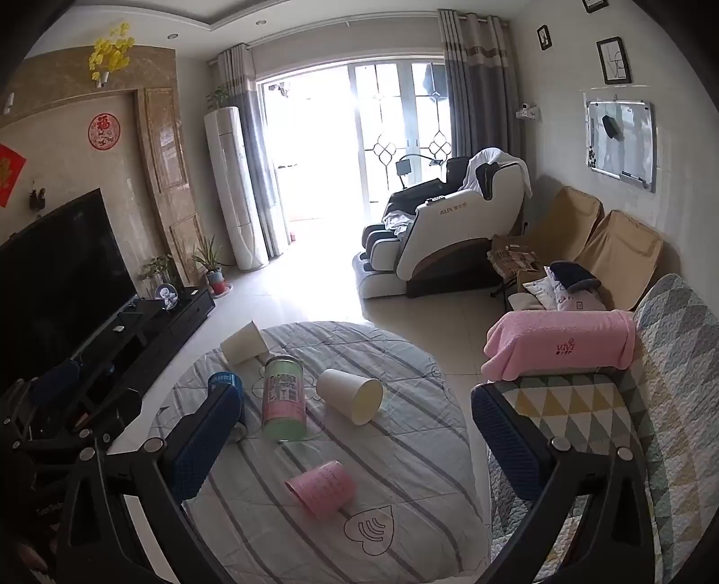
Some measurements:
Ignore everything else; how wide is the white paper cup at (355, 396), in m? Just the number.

0.06

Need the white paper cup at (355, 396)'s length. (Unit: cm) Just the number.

10

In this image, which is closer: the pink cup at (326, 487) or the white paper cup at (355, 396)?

pink cup

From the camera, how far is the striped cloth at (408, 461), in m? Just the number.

0.34

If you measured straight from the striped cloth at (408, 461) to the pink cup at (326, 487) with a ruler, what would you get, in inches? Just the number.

5

